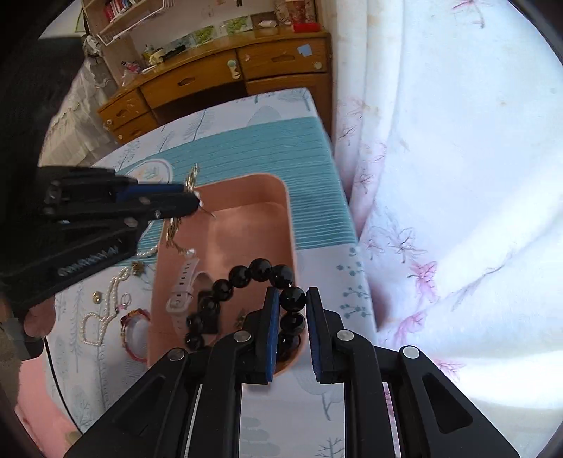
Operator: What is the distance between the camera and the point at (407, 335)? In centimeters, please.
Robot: 23.7cm.
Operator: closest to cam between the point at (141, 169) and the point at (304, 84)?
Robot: The point at (141, 169).
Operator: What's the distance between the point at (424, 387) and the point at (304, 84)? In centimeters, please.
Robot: 95.1cm.
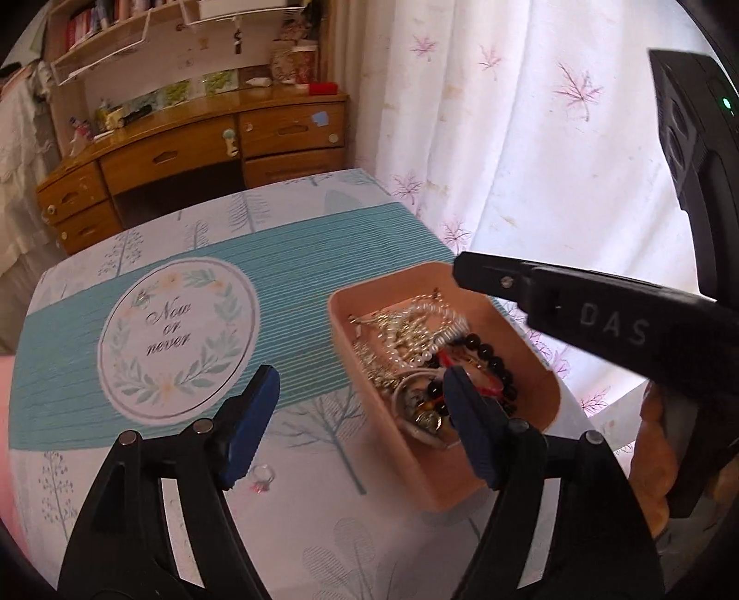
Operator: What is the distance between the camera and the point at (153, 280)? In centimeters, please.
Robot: 27.9cm.
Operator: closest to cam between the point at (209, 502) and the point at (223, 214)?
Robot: The point at (209, 502).
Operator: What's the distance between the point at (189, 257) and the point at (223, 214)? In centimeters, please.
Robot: 9.4cm.
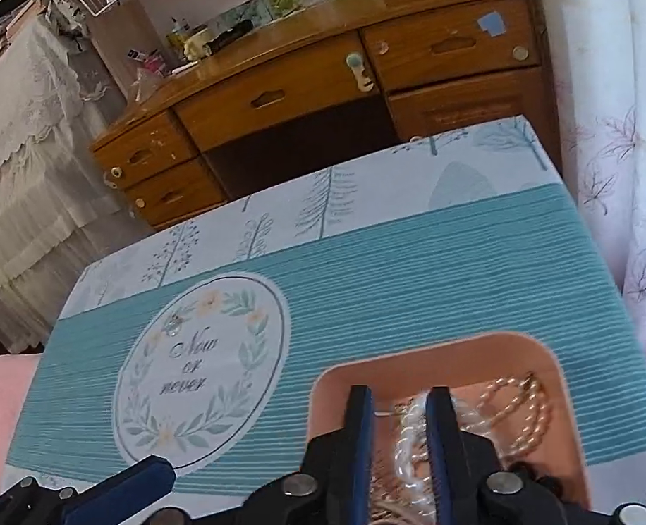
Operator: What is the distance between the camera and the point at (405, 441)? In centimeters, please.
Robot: 21.0cm.
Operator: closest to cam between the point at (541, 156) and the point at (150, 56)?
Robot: The point at (541, 156).
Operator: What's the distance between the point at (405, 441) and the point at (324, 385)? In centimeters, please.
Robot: 5.4cm.
